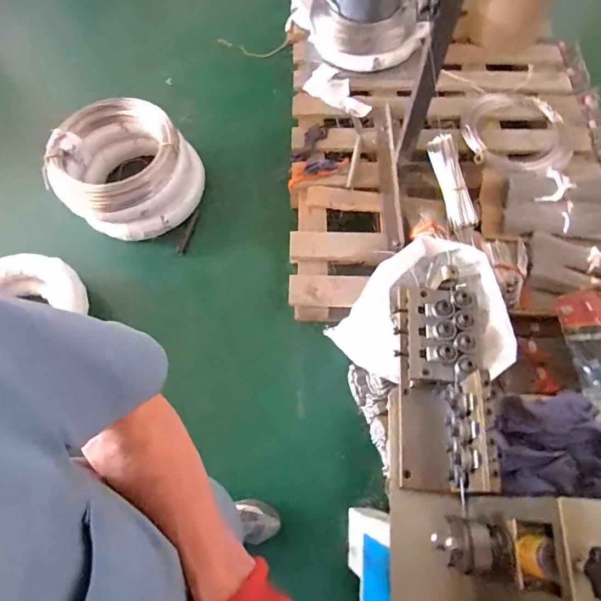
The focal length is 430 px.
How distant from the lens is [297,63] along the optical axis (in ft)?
5.394

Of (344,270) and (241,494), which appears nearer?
(241,494)

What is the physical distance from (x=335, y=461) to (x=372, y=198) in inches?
32.73

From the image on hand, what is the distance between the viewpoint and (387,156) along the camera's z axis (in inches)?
56.75

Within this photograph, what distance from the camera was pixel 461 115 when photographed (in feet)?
5.026

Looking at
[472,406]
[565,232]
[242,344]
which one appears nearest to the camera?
[472,406]

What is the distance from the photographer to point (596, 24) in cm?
164.8

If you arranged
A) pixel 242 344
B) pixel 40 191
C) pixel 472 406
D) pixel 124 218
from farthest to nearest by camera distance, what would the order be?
1. pixel 40 191
2. pixel 242 344
3. pixel 124 218
4. pixel 472 406

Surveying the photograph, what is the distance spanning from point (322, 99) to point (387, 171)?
0.385 metres

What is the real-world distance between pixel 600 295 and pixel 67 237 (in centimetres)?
178.1

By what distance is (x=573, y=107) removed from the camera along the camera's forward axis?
1532mm

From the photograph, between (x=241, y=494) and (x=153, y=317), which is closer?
(x=241, y=494)

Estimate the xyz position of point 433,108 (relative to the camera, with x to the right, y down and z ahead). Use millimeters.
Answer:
(469, -677, 1529)

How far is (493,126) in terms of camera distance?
152.3 cm

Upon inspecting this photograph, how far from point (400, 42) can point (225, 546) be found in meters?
1.618

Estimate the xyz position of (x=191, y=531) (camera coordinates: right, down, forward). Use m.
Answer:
(-0.086, 0.183, 0.343)

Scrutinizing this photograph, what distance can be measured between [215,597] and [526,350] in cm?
120.0

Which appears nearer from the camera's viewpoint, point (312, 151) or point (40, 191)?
point (312, 151)

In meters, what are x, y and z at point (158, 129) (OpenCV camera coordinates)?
(-0.495, -0.596, 1.515)

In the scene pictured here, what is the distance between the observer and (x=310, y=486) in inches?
49.24

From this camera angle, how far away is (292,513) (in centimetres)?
123.1

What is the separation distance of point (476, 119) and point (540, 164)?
0.279 m

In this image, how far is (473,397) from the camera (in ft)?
1.968
